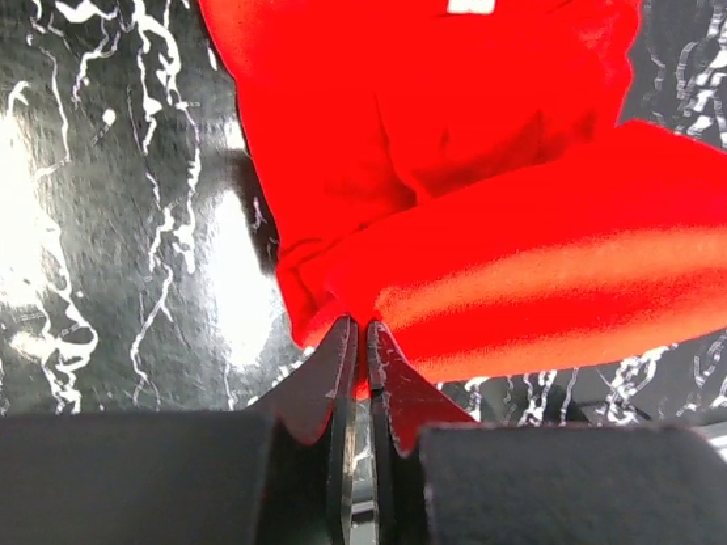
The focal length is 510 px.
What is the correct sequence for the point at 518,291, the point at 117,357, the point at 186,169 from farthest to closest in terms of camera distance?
the point at 117,357, the point at 186,169, the point at 518,291

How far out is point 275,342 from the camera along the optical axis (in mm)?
328

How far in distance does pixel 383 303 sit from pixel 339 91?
6.89 inches

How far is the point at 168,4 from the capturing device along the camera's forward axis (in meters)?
0.246

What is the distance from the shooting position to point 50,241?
263 millimetres

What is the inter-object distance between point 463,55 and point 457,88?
1.9cm

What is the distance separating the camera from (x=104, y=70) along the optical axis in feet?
0.808

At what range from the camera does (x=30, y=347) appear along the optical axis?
277 millimetres

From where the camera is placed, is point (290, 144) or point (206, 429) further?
point (290, 144)

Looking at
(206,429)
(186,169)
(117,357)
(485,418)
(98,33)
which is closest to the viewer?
(206,429)

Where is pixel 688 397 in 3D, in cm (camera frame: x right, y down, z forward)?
(33.3, 12.8, 51.6)

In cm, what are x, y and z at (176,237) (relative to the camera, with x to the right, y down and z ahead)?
(-10.4, -1.9, 28.5)

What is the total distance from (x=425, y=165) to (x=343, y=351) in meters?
0.214

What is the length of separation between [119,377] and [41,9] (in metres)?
0.195

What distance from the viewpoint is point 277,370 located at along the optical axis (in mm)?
335

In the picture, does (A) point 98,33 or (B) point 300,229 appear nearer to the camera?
(A) point 98,33

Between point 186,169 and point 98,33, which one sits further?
point 186,169

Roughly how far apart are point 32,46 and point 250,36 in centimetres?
10.0

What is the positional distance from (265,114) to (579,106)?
8.09 inches

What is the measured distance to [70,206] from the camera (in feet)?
0.856

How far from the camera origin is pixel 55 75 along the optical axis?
24.0 centimetres

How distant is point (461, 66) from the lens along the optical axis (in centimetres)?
29.5

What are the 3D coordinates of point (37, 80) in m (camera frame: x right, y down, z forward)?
(-0.154, -0.090, 0.238)
